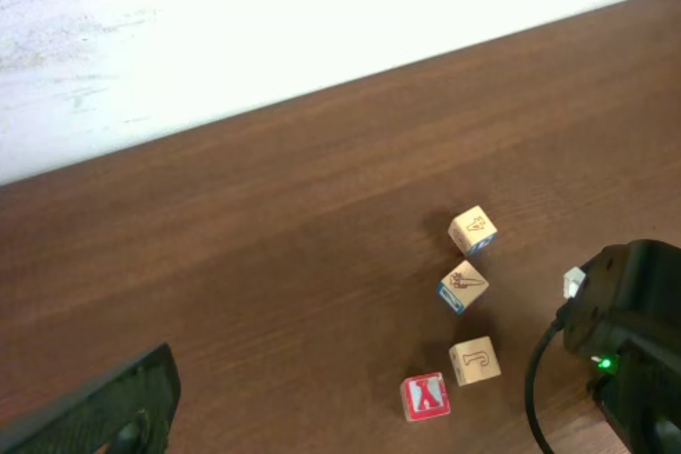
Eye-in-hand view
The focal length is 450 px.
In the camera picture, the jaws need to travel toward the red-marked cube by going down.
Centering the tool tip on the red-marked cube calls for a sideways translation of 1.9 centimetres to the right.
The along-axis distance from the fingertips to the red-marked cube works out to 16.9 centimetres.
